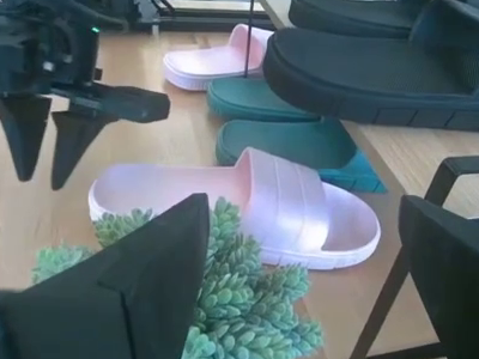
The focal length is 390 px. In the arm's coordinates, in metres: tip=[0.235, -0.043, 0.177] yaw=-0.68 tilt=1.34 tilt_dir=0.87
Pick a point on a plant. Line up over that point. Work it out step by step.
Plant: at (248, 333)
Where the gripper would land: (274, 353)
Gap right in the picture ≈ -0.011 m
Gap up in the picture ≈ 0.007 m
Picture right, in the arm's axes = (cos(yaw), sin(yaw)) = (cos(-0.68), sin(-0.68)) = (0.778, -0.629)
Picture up, in the arm's axes = (-sin(yaw), cos(yaw)) = (0.629, 0.778)
Move = gap right · picture right + gap up · picture up = -0.011 · (0.778, -0.629) + 0.007 · (0.629, 0.778) = (-0.004, 0.012) m
New position = tip + move = (0.235, -0.043) + (-0.004, 0.012) = (0.231, -0.031) m
Length of the move = √((-0.004)² + 0.012²) = 0.013 m
Lined up before the move (within 0.02 m)? 0.013 < 0.02, so yes
